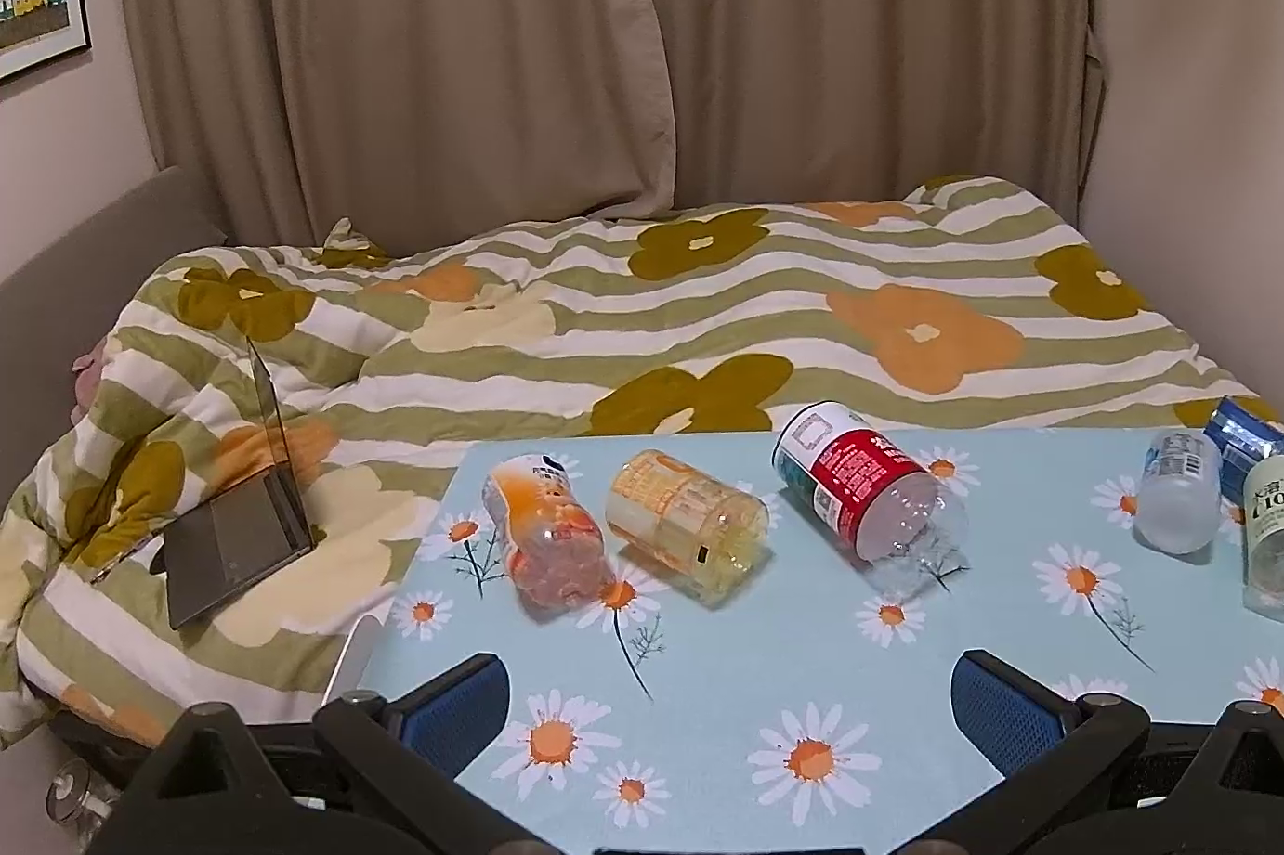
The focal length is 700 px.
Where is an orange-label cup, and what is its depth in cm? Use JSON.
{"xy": [548, 527], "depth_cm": 36.9}
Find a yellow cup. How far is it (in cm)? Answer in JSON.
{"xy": [687, 523], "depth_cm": 37.2}
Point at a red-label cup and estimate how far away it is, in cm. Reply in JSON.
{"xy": [870, 490], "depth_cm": 37.8}
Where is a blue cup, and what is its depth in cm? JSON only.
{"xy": [1251, 439], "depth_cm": 39.7}
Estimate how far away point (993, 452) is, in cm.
47.9
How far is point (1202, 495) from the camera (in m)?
0.361
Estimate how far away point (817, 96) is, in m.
1.300
